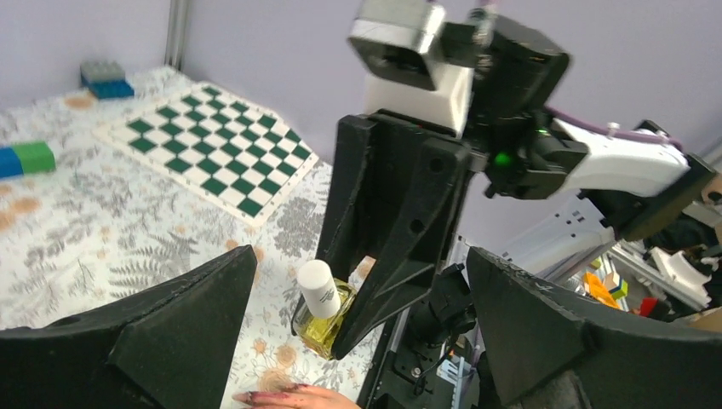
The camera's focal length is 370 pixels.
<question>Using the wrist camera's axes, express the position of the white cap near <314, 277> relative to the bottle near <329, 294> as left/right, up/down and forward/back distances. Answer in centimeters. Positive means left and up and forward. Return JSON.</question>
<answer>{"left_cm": 0.6, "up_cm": 0.9, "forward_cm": -0.7}</answer>
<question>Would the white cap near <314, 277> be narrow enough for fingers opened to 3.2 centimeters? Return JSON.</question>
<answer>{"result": true}</answer>
